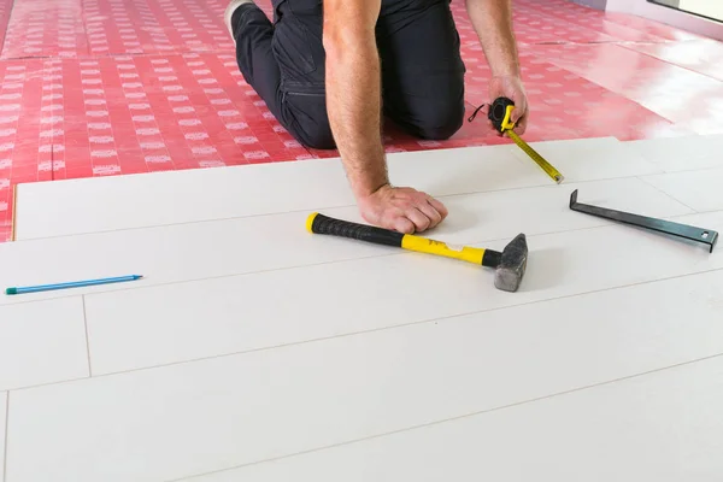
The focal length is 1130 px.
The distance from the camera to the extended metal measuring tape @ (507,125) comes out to 1.7 m.
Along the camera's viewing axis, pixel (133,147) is 1.9 m out.
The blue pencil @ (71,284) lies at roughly 1.3 m from the camera.
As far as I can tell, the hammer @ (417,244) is 1.4 m from the camera.
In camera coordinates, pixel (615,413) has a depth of 1.2 m.
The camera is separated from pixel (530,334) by 1.3 m.
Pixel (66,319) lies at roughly 1.3 m from the camera.
